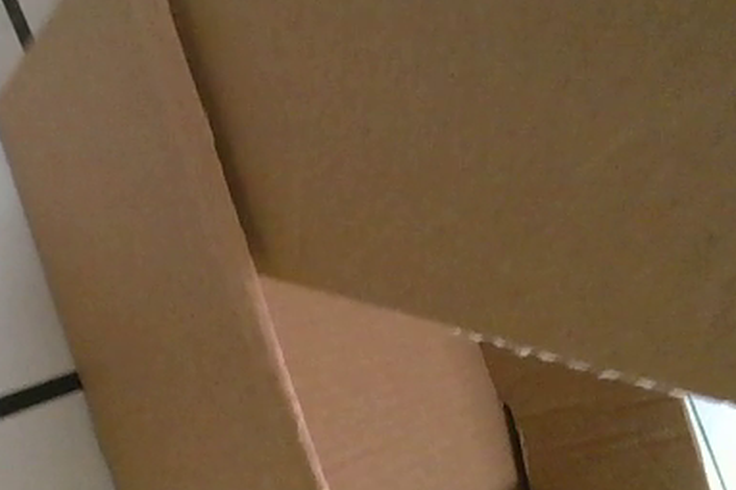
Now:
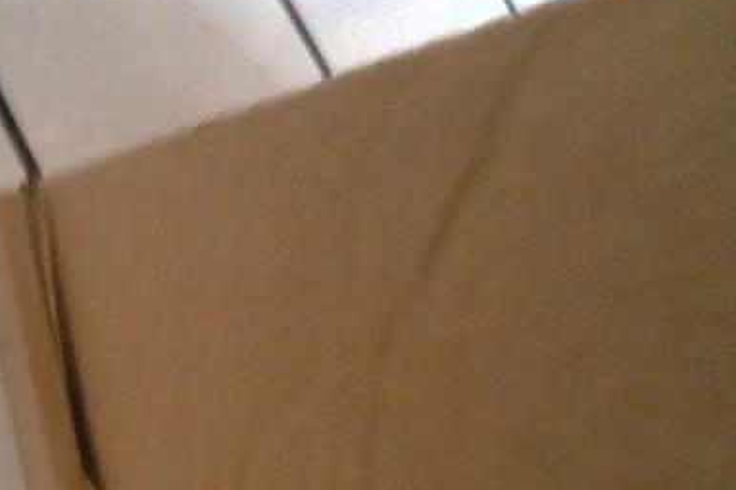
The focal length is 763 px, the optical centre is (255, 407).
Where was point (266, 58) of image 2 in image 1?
out of view
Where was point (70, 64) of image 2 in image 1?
out of view
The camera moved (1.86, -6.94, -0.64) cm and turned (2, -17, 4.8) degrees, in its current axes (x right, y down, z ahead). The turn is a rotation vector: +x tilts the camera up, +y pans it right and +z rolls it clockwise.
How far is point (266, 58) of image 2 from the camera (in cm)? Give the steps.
Match in image 1: out of view, so can't triangulate
Depth: about 22.2 cm
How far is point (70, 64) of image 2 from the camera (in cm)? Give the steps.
Match in image 1: out of view, so can't triangulate
Depth: about 19.3 cm
